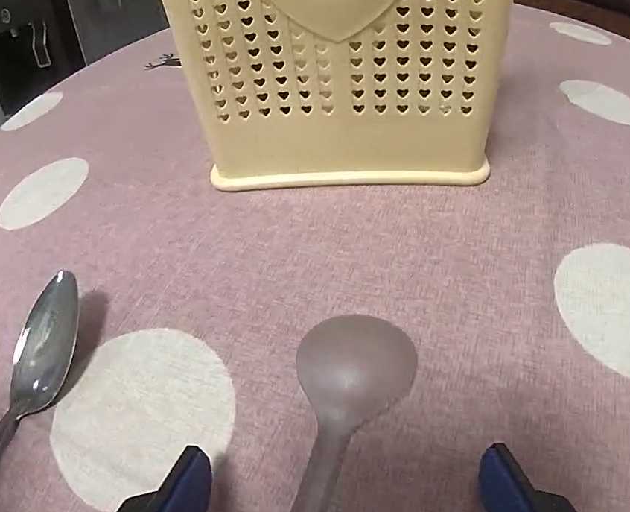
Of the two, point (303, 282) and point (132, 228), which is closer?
point (303, 282)

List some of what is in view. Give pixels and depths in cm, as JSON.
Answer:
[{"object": "metal spoon", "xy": [44, 350], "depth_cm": 14.4}, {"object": "cream perforated utensil holder", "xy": [342, 37], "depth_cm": 16.0}, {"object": "translucent plastic spoon", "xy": [356, 364], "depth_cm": 14.0}]

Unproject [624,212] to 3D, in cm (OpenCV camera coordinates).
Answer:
(14.6, -2.7, 18.3)

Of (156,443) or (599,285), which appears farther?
(599,285)

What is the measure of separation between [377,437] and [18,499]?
0.12 meters

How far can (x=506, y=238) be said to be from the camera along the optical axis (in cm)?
17.6

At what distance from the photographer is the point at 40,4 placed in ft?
2.08

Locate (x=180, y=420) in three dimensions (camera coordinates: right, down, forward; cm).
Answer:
(-4.3, 5.0, 13.3)

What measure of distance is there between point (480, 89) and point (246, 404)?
0.15 m

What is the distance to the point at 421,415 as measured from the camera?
12.6 cm

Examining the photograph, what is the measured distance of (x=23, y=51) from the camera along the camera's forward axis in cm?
75.0

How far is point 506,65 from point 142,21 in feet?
2.76

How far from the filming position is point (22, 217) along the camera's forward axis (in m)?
0.24

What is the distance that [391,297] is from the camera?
160 mm

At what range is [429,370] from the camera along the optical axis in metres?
0.14

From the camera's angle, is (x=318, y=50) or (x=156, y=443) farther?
(x=318, y=50)

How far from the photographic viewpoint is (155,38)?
465 mm

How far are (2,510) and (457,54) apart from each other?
0.24 metres
